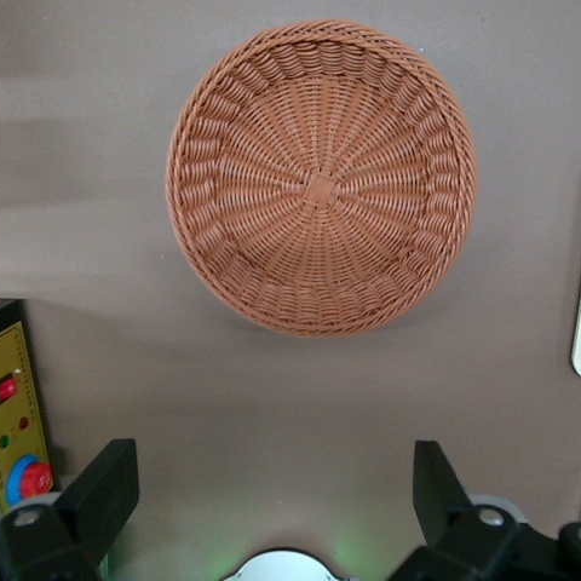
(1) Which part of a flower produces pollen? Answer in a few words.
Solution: The anther, on the stamen
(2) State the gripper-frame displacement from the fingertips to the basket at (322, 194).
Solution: right 23 mm, up 103 mm, forward 344 mm
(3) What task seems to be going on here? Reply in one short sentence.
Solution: A gripper is held open over a table with a basket on it, but the exact task isn't clear.
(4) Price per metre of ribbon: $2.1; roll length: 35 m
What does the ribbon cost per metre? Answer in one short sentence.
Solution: The ribbon costs $2.1 per metre.
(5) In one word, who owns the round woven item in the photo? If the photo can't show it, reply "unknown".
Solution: Unknown
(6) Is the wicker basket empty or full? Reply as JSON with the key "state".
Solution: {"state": "empty"}
